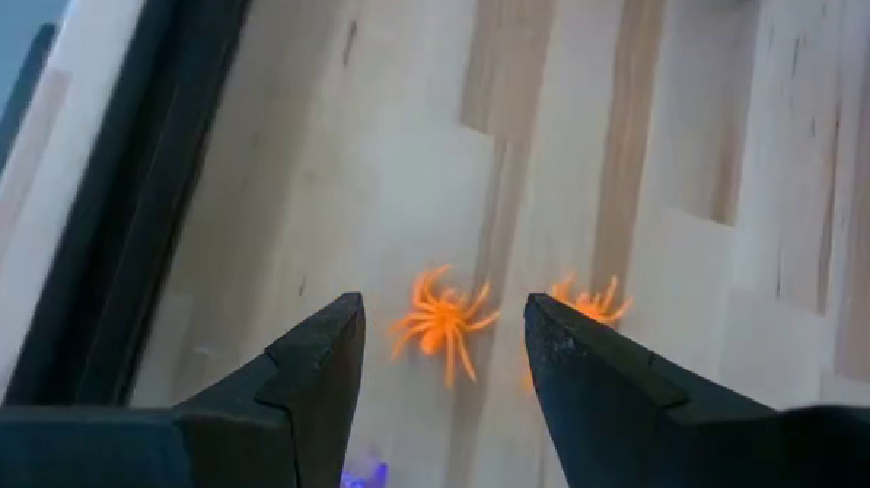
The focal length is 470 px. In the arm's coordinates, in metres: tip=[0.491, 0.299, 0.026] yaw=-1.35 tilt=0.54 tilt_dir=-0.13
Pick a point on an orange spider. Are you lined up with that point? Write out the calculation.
Orange spider: at (440, 322)
Spot straight below the gripper: (420, 316)
Error right in the image ≈ 0.006 m
Error up in the image ≈ -0.002 m
Image right, in the arm's axes = (cos(yaw), sin(yaw)) = (cos(-1.35), sin(-1.35)) = (0.219, -0.976)
Image up, in the arm's axes = (-sin(yaw), cos(yaw)) = (0.976, 0.219)
Move = error right · image right + error up · image up = 0.006 · (0.219, -0.976) + (-0.002) · (0.976, 0.219) = (-0.001, -0.006) m
Target = tip + move = (0.491, 0.299) + (-0.001, -0.006) = (0.490, 0.293) m
Distance to move = √((-0.001)² + (-0.006)²) = 0.006 m
Lined up (within 0.02 m)? 0.006 < 0.02, so yes
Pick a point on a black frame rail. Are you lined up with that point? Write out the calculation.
Black frame rail: at (127, 217)
Spot straight below the gripper: (420, 316)
Error right in the image ≈ -0.076 m
Error up in the image ≈ 0.024 m
Image right, in the arm's axes = (cos(yaw), sin(yaw)) = (cos(-1.35), sin(-1.35)) = (0.219, -0.976)
Image up, in the arm's axes = (-sin(yaw), cos(yaw)) = (0.976, 0.219)
Move = error right · image right + error up · image up = -0.076 · (0.219, -0.976) + 0.024 · (0.976, 0.219) = (0.007, 0.079) m
Target = tip + move = (0.491, 0.299) + (0.007, 0.079) = (0.498, 0.378) m
Distance to move = √(0.007² + 0.079²) = 0.079 m
Lined up (within 0.02 m)? 0.079 ≥ 0.02, so no
